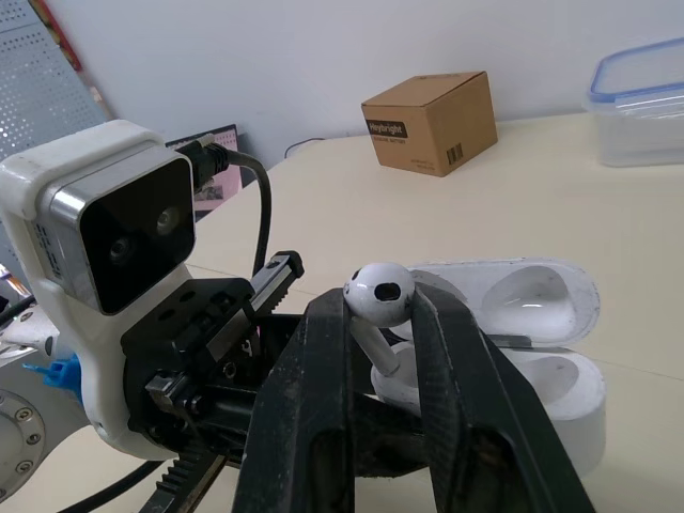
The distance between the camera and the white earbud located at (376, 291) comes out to 9 centimetres.
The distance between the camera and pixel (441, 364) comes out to 7 centimetres.
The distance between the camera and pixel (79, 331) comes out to 12 centimetres.
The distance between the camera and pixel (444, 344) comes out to 7 centimetres.
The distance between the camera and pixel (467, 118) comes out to 53 centimetres.
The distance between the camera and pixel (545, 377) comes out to 9 centimetres.
